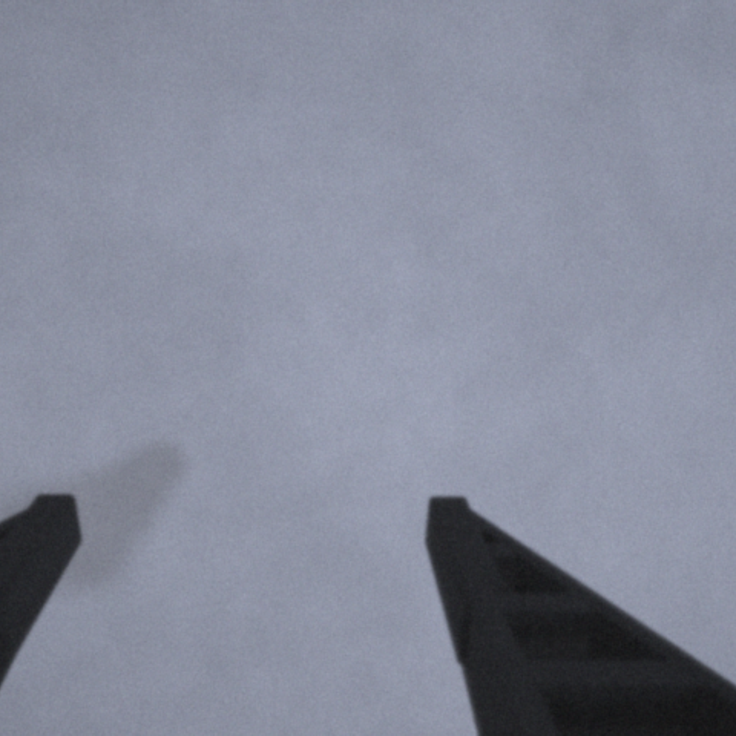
the surface at (80, 14) L/R of the fingertips:
left
hand lateral shift for the surface at (446, 129):
53 mm right
end effector to the surface at (446, 129) axial:
116 mm
